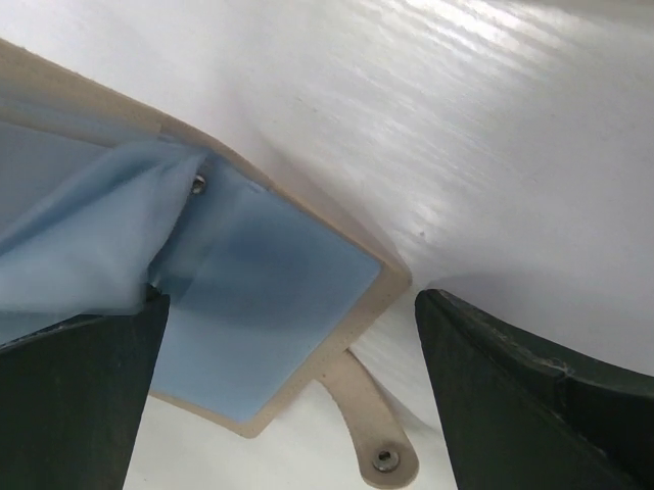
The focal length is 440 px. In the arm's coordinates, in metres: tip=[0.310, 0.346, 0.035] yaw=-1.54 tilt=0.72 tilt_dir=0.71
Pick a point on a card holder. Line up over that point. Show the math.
Card holder: at (38, 178)
Spot straight below the gripper: (296, 292)
Gap right in the image ≈ -0.033 m
Gap up in the image ≈ 0.047 m
Image right, in the arm's axes = (cos(yaw), sin(yaw)) = (cos(-1.54), sin(-1.54)) = (0.031, -1.000)
Image up, in the arm's axes = (-sin(yaw), cos(yaw)) = (1.000, 0.031)
Move = gap right × image right + gap up × image up = -0.033 × (0.031, -1.000) + 0.047 × (1.000, 0.031) = (0.046, 0.034) m
Target = tip + move = (0.310, 0.346) + (0.046, 0.034) = (0.356, 0.380) m
Distance to move = √(0.046² + 0.034²) = 0.057 m
Lined up before the move (within 0.02 m)? 0.057 ≥ 0.02, so no
